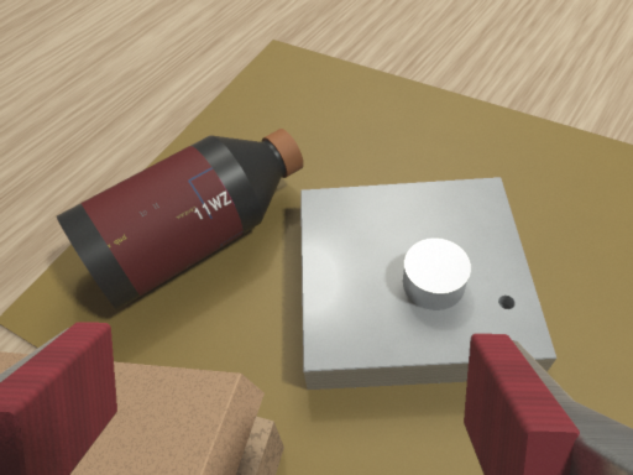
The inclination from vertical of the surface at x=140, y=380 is 66 deg.
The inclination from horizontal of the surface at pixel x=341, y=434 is 0 deg.
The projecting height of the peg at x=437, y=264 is 1.8 cm.
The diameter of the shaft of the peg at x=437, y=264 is 3.4 cm.
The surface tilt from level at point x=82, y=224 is 4 deg.
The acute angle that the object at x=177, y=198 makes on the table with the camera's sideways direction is 36 deg.
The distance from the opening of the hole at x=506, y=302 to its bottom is 0.9 cm.
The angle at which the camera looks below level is 54 deg.
